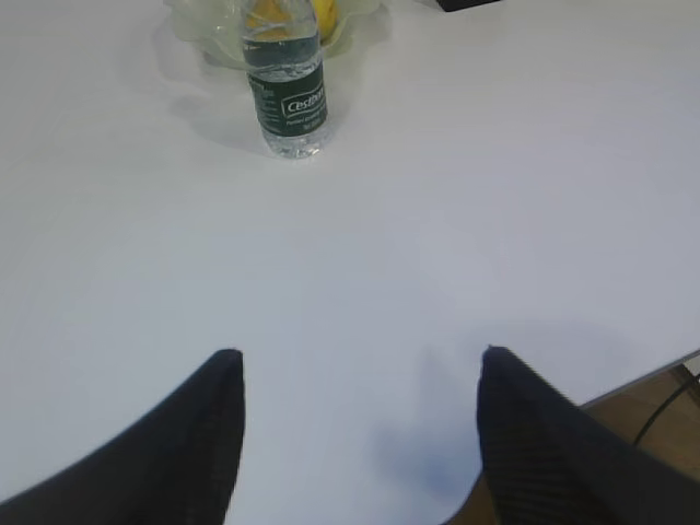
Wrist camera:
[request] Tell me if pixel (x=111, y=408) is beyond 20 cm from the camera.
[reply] Yep.
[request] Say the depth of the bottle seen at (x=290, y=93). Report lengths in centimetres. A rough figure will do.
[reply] Around 42 cm.
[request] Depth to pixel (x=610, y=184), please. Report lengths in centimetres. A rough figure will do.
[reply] Around 43 cm.
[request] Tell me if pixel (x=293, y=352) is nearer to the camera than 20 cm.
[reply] Nope.
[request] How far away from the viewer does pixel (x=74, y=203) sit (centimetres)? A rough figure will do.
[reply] Around 46 cm.
